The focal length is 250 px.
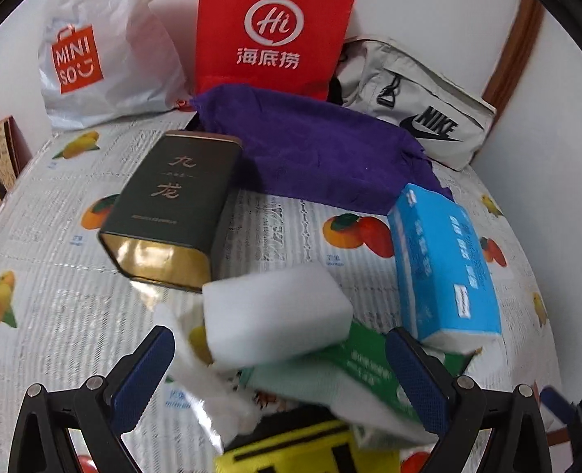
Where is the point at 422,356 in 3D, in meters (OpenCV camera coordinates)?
(0.051, 0.044, 0.078)

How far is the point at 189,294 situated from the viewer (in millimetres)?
177

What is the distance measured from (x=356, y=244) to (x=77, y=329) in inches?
10.30

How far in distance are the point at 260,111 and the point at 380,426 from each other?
15.56 inches

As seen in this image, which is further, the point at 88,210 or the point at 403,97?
the point at 403,97

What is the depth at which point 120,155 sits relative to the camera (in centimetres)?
25.4

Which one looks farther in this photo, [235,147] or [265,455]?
[235,147]

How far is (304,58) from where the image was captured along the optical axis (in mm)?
330

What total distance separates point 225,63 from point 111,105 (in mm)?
184

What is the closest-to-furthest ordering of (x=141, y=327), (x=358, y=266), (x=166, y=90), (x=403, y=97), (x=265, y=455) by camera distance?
1. (x=265, y=455)
2. (x=141, y=327)
3. (x=358, y=266)
4. (x=166, y=90)
5. (x=403, y=97)

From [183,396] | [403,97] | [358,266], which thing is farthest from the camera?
[403,97]

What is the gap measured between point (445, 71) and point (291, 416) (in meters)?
0.57

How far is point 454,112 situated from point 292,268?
454 mm

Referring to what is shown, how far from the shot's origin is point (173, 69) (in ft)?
0.98

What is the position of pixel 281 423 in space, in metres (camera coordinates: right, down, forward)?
(-0.005, 0.112, 0.122)

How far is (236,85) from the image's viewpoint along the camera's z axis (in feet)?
1.12

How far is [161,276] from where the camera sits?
164 millimetres

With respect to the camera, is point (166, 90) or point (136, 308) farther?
point (166, 90)

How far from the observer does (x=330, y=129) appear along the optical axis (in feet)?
1.23

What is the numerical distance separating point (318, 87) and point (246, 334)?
404 mm

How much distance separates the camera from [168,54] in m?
0.27

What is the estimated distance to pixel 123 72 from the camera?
0.744 feet

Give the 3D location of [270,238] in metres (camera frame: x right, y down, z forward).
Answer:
(-0.019, 0.002, 0.225)
